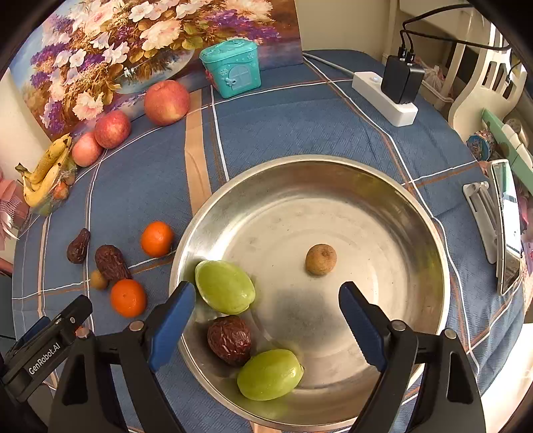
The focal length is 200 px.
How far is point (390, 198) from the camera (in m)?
0.157
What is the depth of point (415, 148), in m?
0.196
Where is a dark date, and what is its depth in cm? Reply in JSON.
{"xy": [229, 340], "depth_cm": 13.2}
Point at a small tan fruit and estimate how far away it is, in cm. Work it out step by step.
Location: (320, 259)
Edges: (319, 276), (322, 243)
Size in the image = √((322 - 319)² + (276 - 243)²) = 33 px
Real size ≈ 2.6 cm
Depth = focal length · real size / size in the image = 200 · 2.6 / 33 = 15.8 cm
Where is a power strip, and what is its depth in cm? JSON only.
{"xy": [385, 98], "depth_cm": 20.5}
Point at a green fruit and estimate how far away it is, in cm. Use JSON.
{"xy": [225, 291], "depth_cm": 14.2}
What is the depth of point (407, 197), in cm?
14.5
